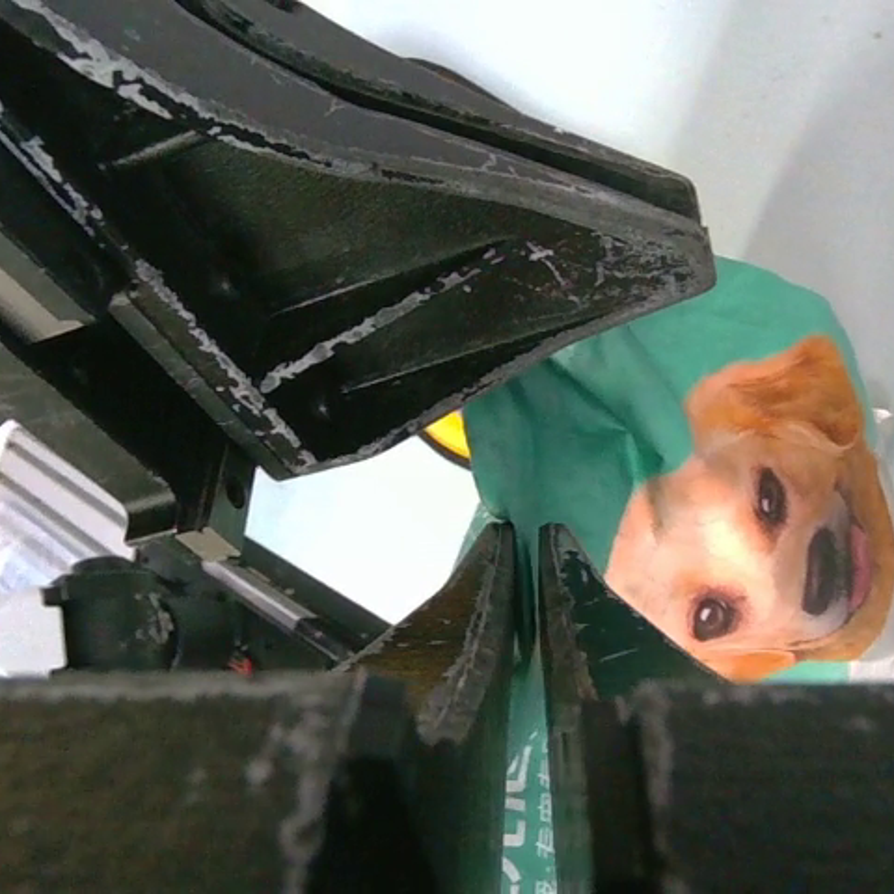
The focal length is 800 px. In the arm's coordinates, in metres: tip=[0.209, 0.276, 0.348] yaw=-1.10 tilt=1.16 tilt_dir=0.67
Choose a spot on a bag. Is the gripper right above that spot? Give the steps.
Bag: pixel (678, 438)
Going straight down, the gripper lands at: (780, 608)
Gap right in the image ~ 0.023 m (measured parallel to the ground, though from here the point appears left of the landing spot)
Gap up in the image ~ 0.023 m
Image right, in the arm's axes = (cos(yaw), sin(yaw)) = (cos(-1.10), sin(-1.10)) = (0.454, -0.891)
Image up, in the arm's axes = (-sin(yaw), cos(yaw)) = (0.891, 0.454)
Move = gap right * image right + gap up * image up = 0.023 * (0.454, -0.891) + 0.023 * (0.891, 0.454) = (0.031, -0.010) m
Target = tip + move = (0.209, 0.276) + (0.031, -0.010) = (0.240, 0.266) m
Distance to move = sqrt(0.031**2 + (-0.010)**2) = 0.033 m
Lined up (within 0.02 m)? 0.033 >= 0.02, so no
